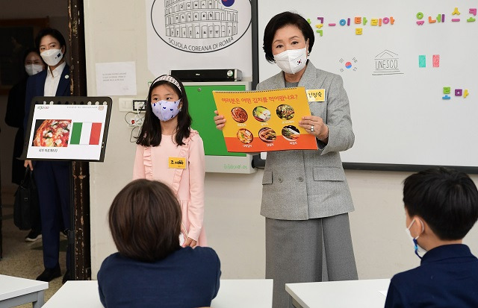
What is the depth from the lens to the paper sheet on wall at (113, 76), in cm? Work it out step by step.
Opposite edges: (95, 79), (136, 79)
Actual size parallel to the image plane ≈ 29.0 cm
Size in pixels = 136 - 95 = 41 px
Focal length ≈ 590 px
Depth = focal length × actual size / size in pixels = 590 × 29.0 / 41 = 417.3 cm
